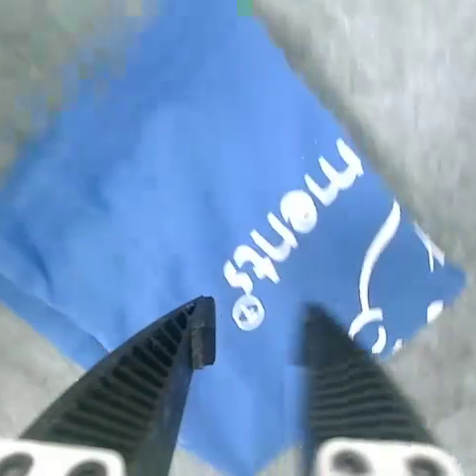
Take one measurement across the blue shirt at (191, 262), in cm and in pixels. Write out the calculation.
Actual span ≈ 16.0 cm
Edge pixels: (84, 368), (336, 122)
Span in the image = sqrt((336 - 84)^2 + (368 - 122)^2) = 352 px
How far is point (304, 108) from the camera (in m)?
0.181
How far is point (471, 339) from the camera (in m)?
0.226
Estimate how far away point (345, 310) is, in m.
0.210
